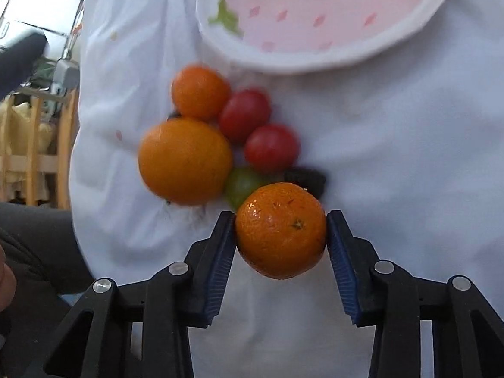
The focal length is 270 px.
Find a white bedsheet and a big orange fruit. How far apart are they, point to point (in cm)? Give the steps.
White bedsheet: at (480, 151), depth ≈ 10.5 cm
Big orange fruit: at (281, 221), depth ≈ 10.2 cm
Difference in the image plane ≈ 10.3 cm
Depth difference = 10.5 - 10.2 = 0.3 cm
Distance = sqrt(difference in the image plane^2 + depth difference^2) = sqrt(10.3^2 + 0.3^2) = 10.3 cm
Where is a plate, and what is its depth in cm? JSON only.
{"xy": [273, 17], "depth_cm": 18.5}
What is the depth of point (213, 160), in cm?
15.1
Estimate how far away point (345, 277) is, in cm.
7.9
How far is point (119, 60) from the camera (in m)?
0.232
